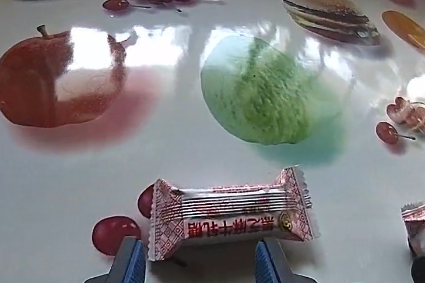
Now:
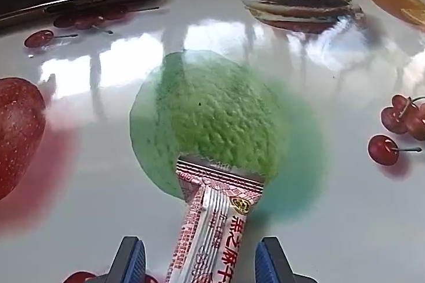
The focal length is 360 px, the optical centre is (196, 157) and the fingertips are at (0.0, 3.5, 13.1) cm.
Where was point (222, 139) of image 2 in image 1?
[271, 103]
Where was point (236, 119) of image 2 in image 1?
[281, 91]
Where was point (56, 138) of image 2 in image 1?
[138, 83]
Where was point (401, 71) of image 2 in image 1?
[404, 82]
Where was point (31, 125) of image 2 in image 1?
[115, 70]
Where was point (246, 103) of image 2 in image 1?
[288, 81]
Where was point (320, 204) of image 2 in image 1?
[341, 161]
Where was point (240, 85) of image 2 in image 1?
[284, 68]
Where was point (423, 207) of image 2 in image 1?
[413, 179]
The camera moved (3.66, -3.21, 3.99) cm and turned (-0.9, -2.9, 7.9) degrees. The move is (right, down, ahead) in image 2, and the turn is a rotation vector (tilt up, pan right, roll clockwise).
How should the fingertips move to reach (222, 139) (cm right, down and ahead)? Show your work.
In image 1: (271, 103)
Lens distortion: small
Without the rotation = (271, 103) rotated by (0.9, 2.9, -7.9) degrees = (282, 85)
Shift in x = 282 − 222 = 60 px
Pixels from centre = 282 − 196 = 86 px
Depth = (focal length × move right − pixels from centre × move ahead) ÷ shift = (360 × 3.66 − 86 × 3.99) ÷ 60 = (1317.6 − 343.14) ÷ 60 = 974.46 ÷ 60 = 16.2 cm
Right of the camera = (x − centre x) × depth ÷ focal length = (222 − 196) × 16.2 ÷ 360 = 1.2 cm
Down from the camera = (y − centre y) × depth ÷ focal length = (139 − 157) × 16.2 ÷ 360 = -0.8 cm
Offset = (right, down, depth) − fingertips = (1.2, -0.8, 16.2) − (0.0, 3.5, 13.1) = (1.2, -4.3, 3.1) cm
Would closing now pinch that exact spot? no
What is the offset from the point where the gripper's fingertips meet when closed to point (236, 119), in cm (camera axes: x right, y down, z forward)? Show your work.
In image 1: (281, 91)
Lens distortion: small
Without the rotation = (281, 91) rotated by (0.9, 2.9, -7.9) degrees = (290, 72)
Shift in x = 290 − 236 = 54 px
Pixels from centre = 290 − 196 = 94 px
Depth = (focal length × move right − pixels from centre × move ahead) ÷ shift = (360 × 3.66 − 94 × 3.99) ÷ 54 = (1317.6 − 375.06) ÷ 54 = 942.54 ÷ 54 = 17.5 cm
Right of the camera = (x − centre x) × depth ÷ focal length = (236 − 196) × 17.5 ÷ 360 = 1.9 cm
Down from the camera = (y − centre y) × depth ÷ focal length = (119 − 157) × 17.5 ÷ 360 = -1.8 cm
Offset = (right, down, depth) − fingertips = (1.9, -1.8, 17.5) − (0.0, 3.5, 13.1) = (1.9, -5.3, 4.4) cm
Would closing now pinch that exact spot? no
